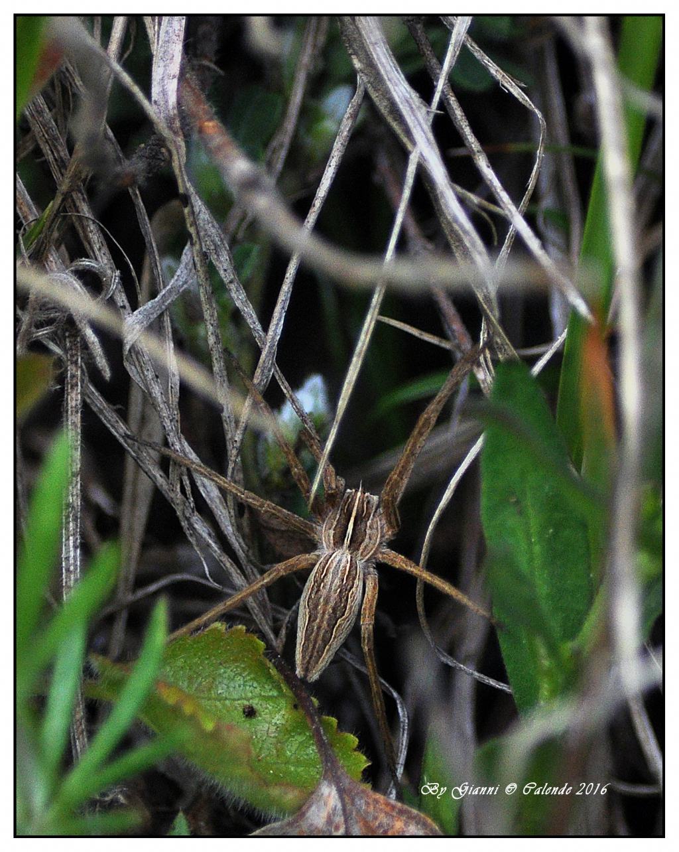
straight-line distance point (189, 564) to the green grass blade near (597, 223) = 45 millimetres
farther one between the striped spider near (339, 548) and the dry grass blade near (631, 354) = The striped spider
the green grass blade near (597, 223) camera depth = 69 millimetres
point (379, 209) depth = 102 millimetres
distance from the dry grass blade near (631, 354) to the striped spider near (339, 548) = 32 millimetres
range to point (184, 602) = 91 millimetres
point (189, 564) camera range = 92 millimetres
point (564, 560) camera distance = 67 millimetres
